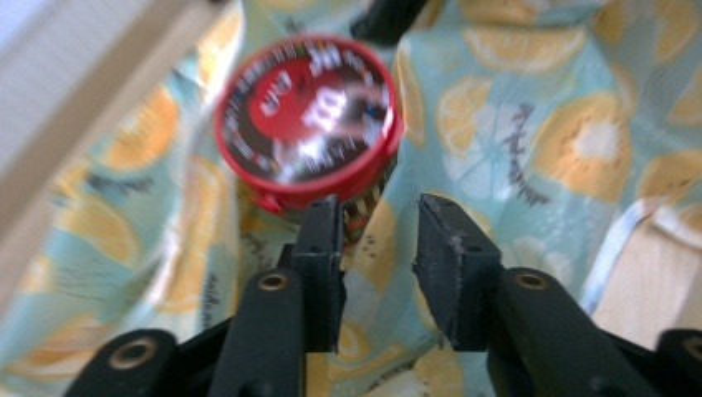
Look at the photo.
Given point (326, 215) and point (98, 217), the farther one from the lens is point (98, 217).
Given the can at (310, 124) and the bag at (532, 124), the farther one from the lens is the bag.
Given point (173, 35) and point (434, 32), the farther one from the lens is point (173, 35).
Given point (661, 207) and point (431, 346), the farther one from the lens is point (661, 207).
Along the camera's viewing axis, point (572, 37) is 14.9 cm out.
